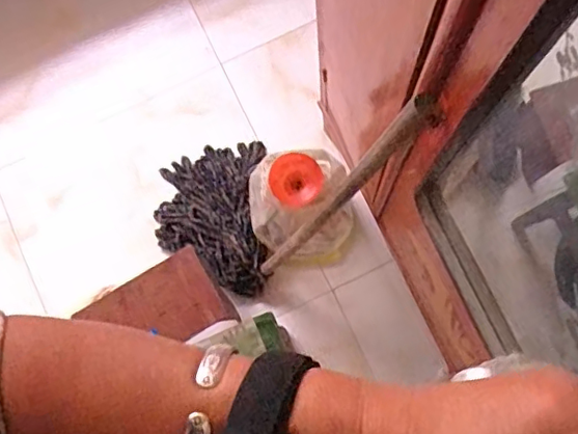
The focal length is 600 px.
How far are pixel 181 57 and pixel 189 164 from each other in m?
0.34

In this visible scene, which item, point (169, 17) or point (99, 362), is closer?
point (99, 362)

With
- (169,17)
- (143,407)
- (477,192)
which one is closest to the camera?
(143,407)

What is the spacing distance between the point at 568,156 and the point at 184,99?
1110mm

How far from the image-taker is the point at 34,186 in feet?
5.96

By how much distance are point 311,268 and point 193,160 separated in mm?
485

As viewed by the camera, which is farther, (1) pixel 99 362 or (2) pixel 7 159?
(2) pixel 7 159

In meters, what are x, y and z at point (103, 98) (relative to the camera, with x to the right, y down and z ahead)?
(-0.564, -0.361, 1.840)

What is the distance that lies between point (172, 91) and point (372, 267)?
2.634 feet

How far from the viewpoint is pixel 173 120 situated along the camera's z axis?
6.024ft

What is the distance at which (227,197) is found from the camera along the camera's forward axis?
1755 mm

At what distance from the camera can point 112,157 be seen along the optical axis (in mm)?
1811

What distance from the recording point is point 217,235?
174.1 centimetres

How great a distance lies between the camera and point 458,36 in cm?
59.0

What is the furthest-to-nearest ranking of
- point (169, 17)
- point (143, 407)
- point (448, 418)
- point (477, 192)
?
point (169, 17)
point (477, 192)
point (143, 407)
point (448, 418)

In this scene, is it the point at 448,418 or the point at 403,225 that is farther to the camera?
the point at 403,225

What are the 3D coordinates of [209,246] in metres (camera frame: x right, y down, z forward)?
(-0.231, 0.085, 1.746)

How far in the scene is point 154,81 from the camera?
1.85m

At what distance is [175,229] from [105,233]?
0.714 feet

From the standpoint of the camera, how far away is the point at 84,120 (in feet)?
6.00

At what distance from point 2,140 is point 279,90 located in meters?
0.85

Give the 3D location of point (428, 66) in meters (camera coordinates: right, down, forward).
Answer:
(0.156, -0.168, 0.669)

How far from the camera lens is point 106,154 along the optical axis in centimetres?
181.2
